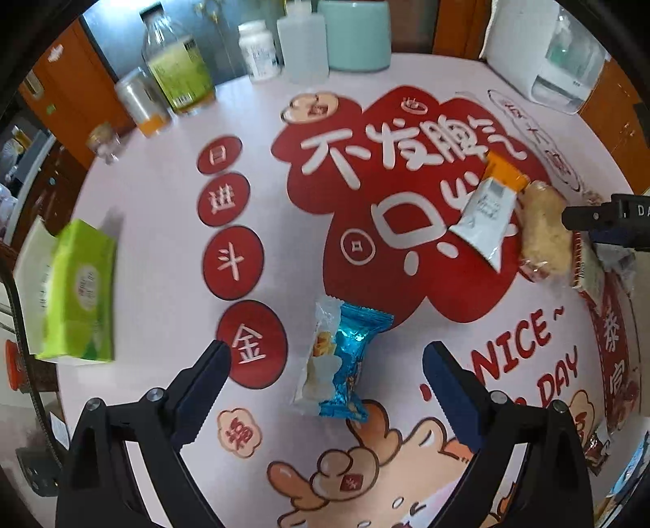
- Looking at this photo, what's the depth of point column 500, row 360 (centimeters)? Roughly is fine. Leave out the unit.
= 15
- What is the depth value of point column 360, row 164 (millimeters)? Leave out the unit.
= 210
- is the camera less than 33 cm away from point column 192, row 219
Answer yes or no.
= yes
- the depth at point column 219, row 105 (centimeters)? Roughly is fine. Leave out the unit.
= 27
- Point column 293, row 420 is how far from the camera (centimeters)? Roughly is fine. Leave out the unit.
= 15
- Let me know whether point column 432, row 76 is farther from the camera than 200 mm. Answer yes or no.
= yes
